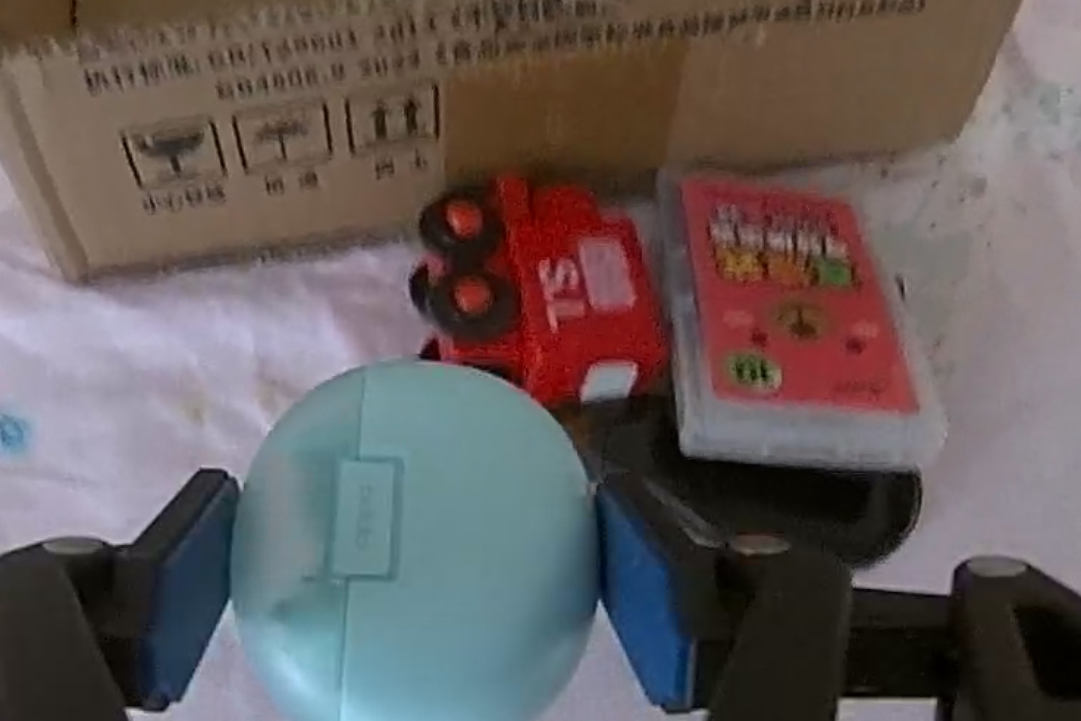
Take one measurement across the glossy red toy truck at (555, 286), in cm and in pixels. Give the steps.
Real size ≈ 5.2 cm
Edge pixels: (418, 309), (651, 271)
Apparent size = √((651 - 418)² + (309 - 271)²) = 236 px
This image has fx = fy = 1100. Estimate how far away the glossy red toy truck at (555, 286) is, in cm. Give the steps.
Depth = focal length × real size / apparent size = 1100 × 5.2 / 236 = 24.2 cm
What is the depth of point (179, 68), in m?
0.210
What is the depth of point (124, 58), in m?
0.206
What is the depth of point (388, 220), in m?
0.262
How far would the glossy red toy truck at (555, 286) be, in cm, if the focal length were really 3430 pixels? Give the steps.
Depth = focal length × real size / apparent size = 3430 × 5.2 / 236 = 75.6 cm
